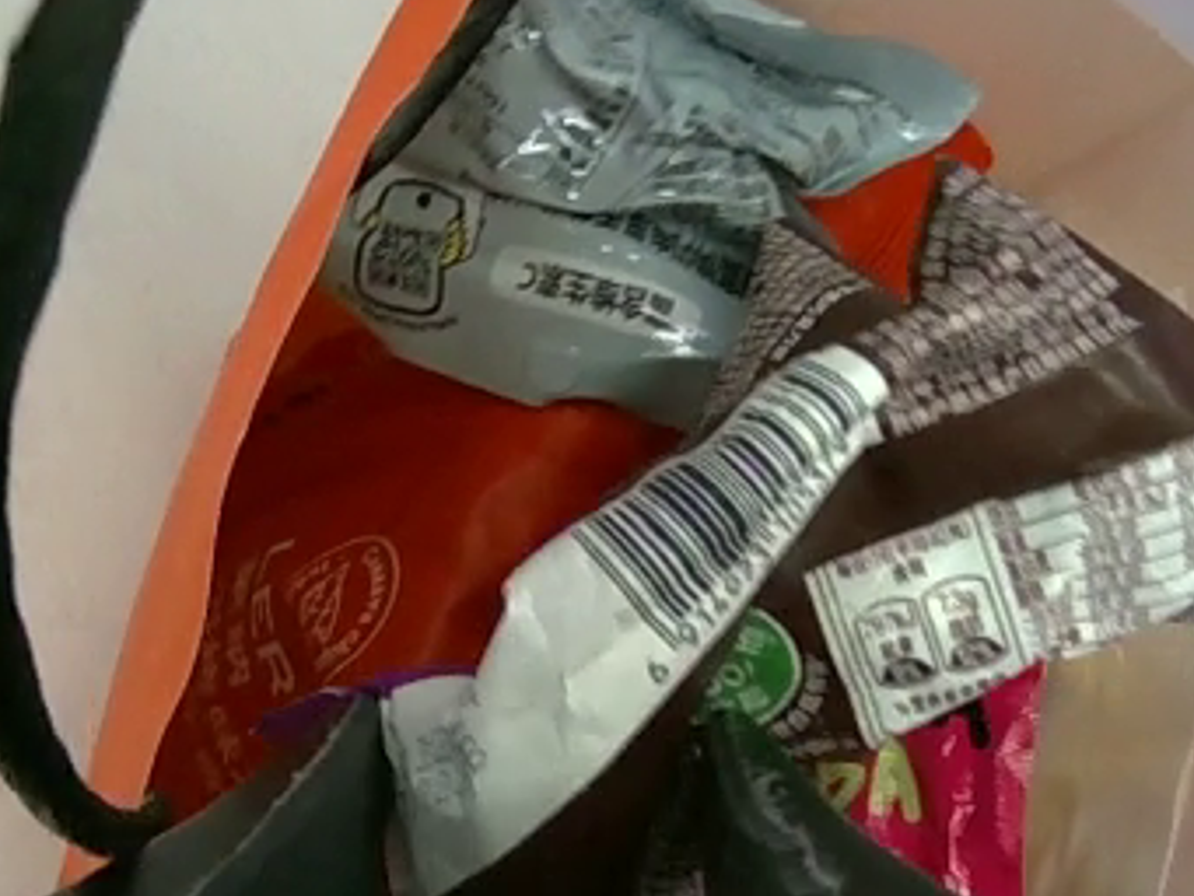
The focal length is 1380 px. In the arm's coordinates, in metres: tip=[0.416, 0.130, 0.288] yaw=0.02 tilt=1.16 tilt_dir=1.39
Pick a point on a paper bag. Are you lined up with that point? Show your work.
Paper bag: at (1094, 113)
Where the gripper would land, going straight down: (541, 740)
Offset right in the image ≈ 0.099 m
Offset up in the image ≈ 0.108 m
Image right, in the arm's axes = (cos(yaw), sin(yaw)) = (cos(0.02), sin(0.02)) = (1.000, 0.020)
Image up, in the arm's axes = (-sin(yaw), cos(yaw)) = (-0.020, 1.000)
Move = offset right * image right + offset up * image up = 0.099 * (1.000, 0.020) + 0.108 * (-0.020, 1.000) = (0.097, 0.110) m
Target = tip + move = (0.416, 0.130) + (0.097, 0.110) = (0.513, 0.240) m
Length of the move = sqrt(0.097^2 + 0.110^2) = 0.147 m
Lined up (within 0.02 m)? 0.147 >= 0.02, so no
